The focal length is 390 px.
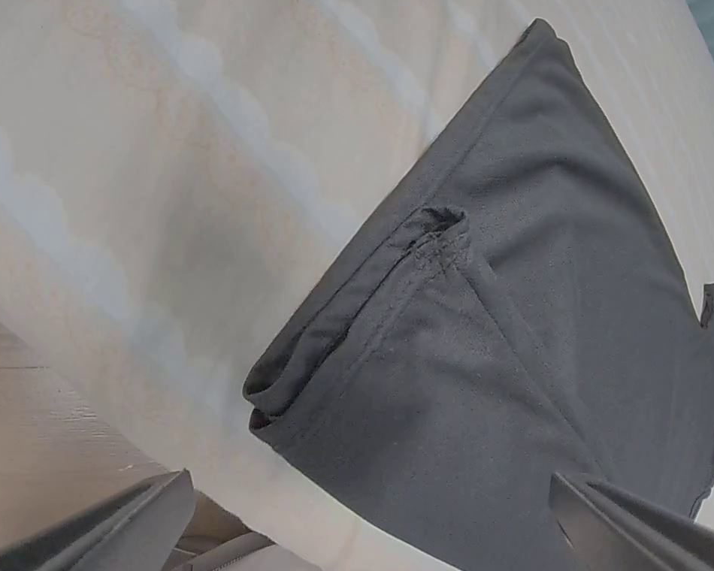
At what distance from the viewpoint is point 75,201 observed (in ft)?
0.358

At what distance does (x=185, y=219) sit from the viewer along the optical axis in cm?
12.5

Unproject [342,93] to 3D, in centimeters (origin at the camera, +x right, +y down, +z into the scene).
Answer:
(-0.7, -8.2, 15.8)

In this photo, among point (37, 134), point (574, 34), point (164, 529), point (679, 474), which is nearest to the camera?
point (164, 529)

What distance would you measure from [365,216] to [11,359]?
20.48 inches

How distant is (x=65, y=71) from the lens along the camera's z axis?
0.105 m

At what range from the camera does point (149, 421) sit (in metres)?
0.126

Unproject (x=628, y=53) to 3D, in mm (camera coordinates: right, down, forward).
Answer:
(300, -261, 340)

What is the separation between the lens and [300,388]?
138mm

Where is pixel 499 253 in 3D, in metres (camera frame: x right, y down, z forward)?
(0.072, -0.016, 0.192)

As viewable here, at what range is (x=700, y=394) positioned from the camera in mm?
350

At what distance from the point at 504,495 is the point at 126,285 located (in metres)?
0.196

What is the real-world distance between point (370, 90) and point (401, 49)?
0.114 ft

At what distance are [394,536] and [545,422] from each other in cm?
10.2

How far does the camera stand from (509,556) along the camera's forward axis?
0.181 meters

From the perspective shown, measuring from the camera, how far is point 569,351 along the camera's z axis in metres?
0.212

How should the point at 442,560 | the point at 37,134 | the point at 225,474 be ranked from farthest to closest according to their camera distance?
1. the point at 442,560
2. the point at 225,474
3. the point at 37,134

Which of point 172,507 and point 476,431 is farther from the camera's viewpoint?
point 476,431

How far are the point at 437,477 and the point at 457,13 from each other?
0.821 feet

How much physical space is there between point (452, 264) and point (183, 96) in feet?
0.429

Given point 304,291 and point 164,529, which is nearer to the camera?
point 164,529

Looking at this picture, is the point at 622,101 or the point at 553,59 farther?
the point at 622,101

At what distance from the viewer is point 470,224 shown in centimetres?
18.3
